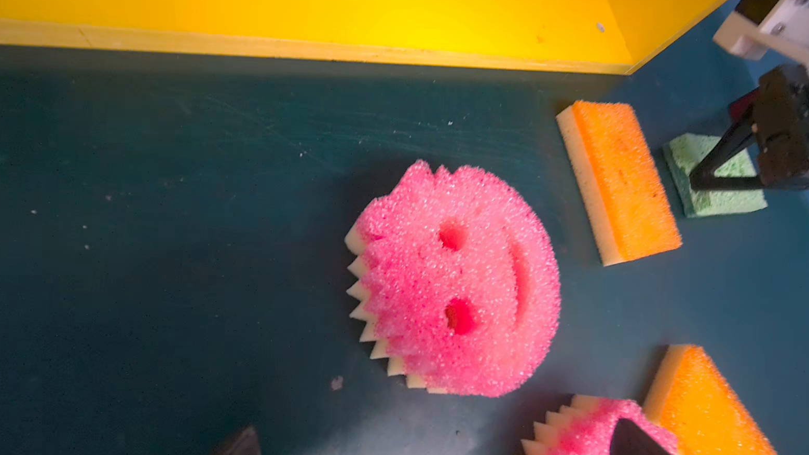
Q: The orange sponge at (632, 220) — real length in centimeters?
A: about 11 cm
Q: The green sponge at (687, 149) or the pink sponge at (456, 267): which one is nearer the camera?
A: the pink sponge
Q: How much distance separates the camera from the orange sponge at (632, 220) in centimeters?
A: about 25 cm
